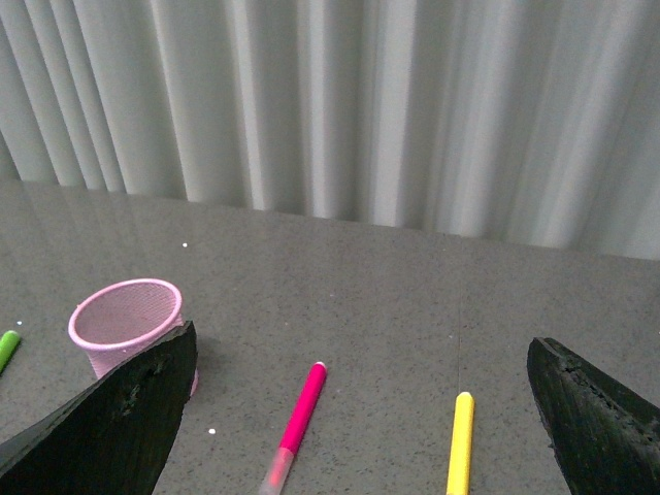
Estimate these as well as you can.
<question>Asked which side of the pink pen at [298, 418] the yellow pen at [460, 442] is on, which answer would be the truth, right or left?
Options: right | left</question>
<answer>right</answer>
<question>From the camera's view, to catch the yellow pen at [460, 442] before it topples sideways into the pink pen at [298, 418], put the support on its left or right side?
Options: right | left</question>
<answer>left</answer>
